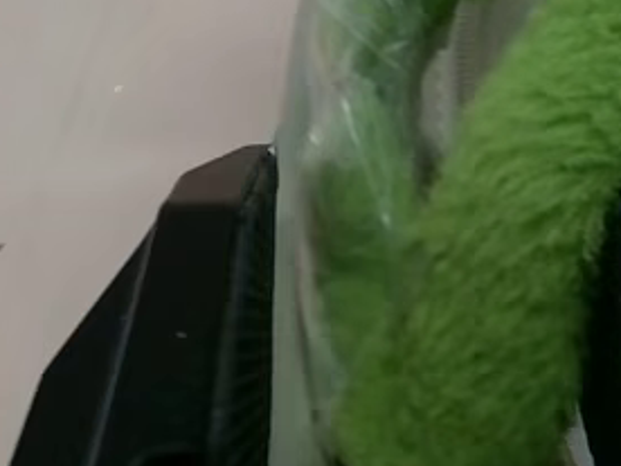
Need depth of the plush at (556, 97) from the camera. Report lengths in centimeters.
7.3 centimeters
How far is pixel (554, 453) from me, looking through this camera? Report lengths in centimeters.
7.7 centimeters
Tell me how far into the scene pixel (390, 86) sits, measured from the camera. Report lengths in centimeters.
8.4 centimeters
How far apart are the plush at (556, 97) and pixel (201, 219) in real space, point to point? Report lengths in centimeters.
3.1 centimeters
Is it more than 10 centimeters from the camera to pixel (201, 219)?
no
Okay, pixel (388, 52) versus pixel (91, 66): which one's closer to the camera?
pixel (388, 52)
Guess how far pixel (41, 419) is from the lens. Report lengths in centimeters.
6.7 centimeters
